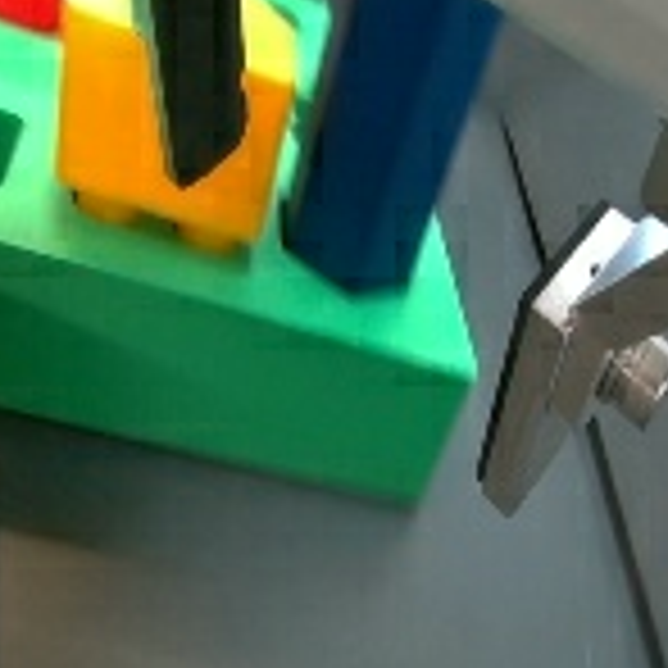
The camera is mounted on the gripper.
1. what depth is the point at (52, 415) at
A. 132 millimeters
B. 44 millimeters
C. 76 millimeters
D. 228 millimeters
D.
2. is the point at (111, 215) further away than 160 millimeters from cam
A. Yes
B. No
A.
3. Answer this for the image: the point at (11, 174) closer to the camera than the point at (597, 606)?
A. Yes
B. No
A.
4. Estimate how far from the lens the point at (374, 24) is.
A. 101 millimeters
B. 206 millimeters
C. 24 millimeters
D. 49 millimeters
B.
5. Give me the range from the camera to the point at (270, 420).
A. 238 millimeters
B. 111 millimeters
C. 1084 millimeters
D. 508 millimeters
A.
